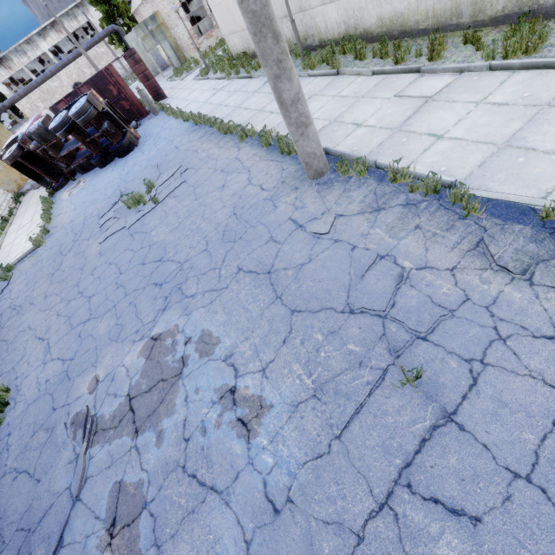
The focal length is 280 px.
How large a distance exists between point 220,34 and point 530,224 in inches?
1158

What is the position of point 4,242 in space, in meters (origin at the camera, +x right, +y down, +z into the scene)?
(-14.83, -1.91, 15.09)

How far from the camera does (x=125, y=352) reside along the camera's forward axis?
5246mm

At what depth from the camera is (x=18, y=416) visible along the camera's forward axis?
18.1 ft

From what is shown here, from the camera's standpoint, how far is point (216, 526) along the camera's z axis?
115 inches

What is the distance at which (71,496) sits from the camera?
154 inches

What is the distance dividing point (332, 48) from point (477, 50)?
544 centimetres

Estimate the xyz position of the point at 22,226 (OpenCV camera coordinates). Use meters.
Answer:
(-14.08, -2.80, 15.30)

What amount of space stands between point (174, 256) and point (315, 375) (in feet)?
15.0

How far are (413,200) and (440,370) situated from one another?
268cm

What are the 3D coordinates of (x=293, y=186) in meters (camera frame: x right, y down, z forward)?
(0.35, -1.98, 6.08)

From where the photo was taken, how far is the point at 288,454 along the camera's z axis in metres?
3.03

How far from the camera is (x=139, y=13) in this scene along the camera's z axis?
27.5 m

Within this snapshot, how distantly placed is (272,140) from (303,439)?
24.6ft

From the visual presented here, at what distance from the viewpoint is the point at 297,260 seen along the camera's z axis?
15.5 ft

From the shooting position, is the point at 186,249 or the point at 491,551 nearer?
the point at 491,551

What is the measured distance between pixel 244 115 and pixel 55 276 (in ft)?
27.9

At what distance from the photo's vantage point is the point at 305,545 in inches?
100.0

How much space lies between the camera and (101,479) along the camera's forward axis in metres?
3.87

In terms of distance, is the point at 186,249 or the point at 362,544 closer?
the point at 362,544

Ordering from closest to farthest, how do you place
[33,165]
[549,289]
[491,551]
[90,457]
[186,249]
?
1. [491,551]
2. [549,289]
3. [90,457]
4. [186,249]
5. [33,165]

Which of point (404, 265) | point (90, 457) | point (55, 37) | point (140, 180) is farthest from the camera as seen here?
point (55, 37)

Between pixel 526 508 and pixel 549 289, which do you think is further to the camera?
pixel 549 289
